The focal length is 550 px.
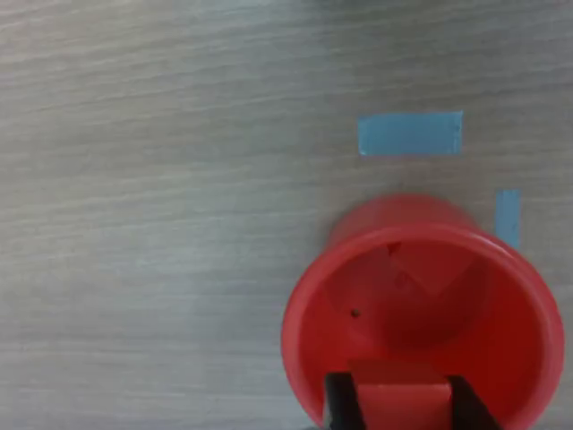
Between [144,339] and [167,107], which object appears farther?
[144,339]

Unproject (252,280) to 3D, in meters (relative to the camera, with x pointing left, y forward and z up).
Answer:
(0.017, 0.273, -0.032)

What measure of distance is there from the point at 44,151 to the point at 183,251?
0.271 ft

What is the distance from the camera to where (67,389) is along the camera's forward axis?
0.311 m

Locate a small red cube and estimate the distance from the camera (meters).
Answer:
[400, 396], 0.142 meters

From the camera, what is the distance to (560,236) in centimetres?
24.4

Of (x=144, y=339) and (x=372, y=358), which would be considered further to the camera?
(x=144, y=339)

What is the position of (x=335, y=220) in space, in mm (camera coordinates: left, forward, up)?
(-23, 257, -2)

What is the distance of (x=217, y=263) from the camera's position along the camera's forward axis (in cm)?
27.3

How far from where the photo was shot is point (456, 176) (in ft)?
0.796

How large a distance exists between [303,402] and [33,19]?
0.669 ft

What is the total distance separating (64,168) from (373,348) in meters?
0.173

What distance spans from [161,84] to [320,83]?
0.238ft

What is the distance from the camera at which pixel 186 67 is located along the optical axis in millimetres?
246

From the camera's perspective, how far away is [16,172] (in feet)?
0.900

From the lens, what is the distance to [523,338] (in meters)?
0.201

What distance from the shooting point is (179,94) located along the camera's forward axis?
250 millimetres

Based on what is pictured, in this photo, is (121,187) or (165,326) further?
(165,326)
